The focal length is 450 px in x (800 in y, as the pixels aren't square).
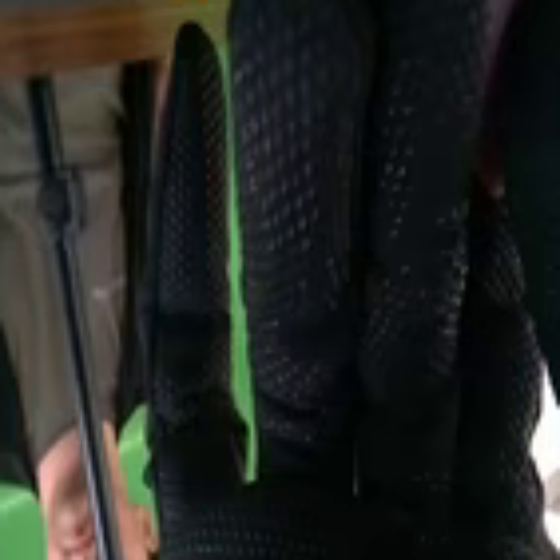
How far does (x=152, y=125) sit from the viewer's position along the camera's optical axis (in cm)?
77.8

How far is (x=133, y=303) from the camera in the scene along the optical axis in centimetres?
80.5

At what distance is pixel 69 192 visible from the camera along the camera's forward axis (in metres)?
0.403

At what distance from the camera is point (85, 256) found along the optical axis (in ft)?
2.479

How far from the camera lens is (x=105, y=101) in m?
0.760

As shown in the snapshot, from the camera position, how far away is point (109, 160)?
770 mm

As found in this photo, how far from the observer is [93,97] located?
0.748 meters

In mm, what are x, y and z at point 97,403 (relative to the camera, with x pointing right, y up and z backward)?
(-167, -65, -433)

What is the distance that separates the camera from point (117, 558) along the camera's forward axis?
17.67 inches

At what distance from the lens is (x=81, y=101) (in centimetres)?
74.0
